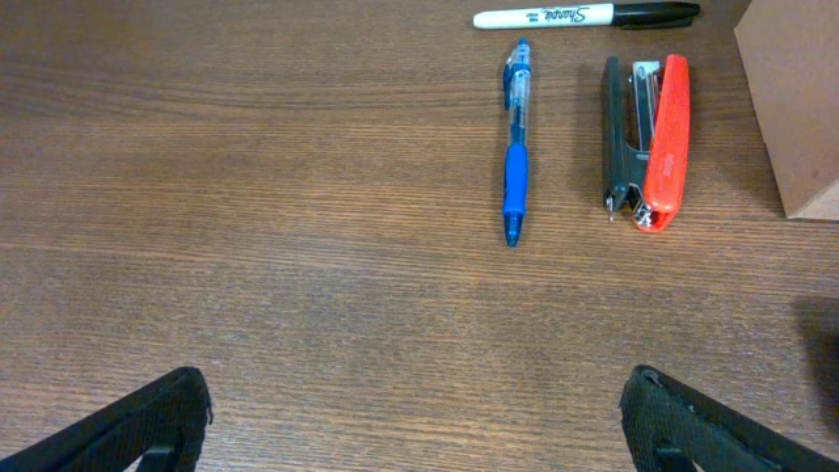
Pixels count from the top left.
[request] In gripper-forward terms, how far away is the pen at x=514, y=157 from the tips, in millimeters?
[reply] 143mm
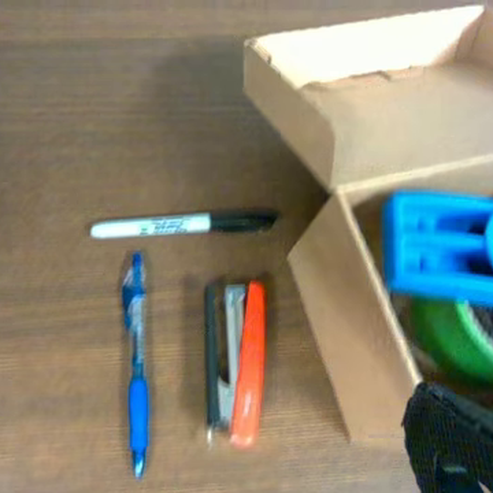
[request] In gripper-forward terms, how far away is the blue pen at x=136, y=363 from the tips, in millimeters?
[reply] 157mm
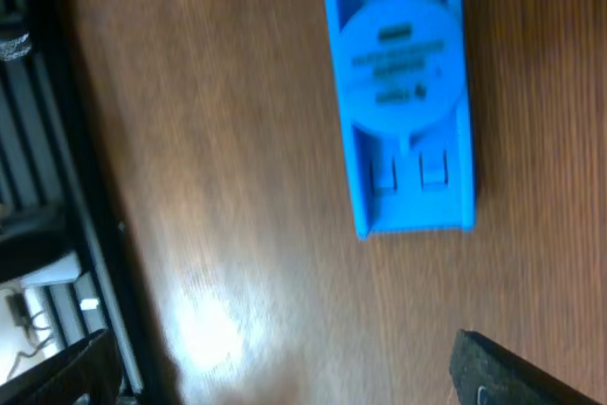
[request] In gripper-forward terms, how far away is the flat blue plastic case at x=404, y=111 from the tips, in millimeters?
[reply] 87mm
